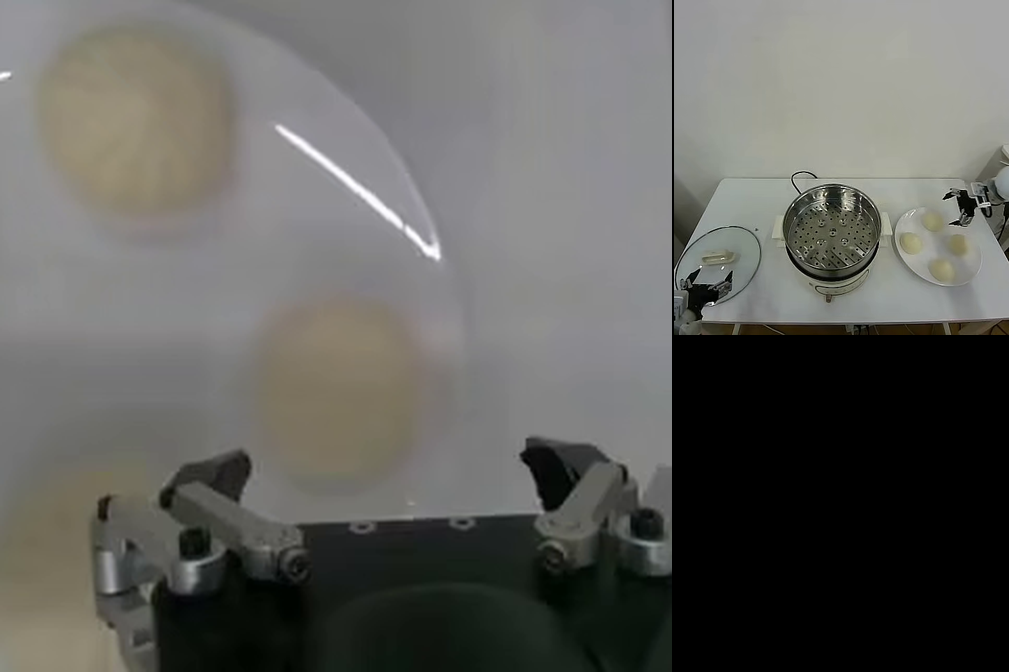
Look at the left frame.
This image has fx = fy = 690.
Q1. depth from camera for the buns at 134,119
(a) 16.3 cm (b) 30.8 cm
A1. (b)

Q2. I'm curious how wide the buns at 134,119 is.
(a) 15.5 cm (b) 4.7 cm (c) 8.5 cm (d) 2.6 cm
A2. (c)

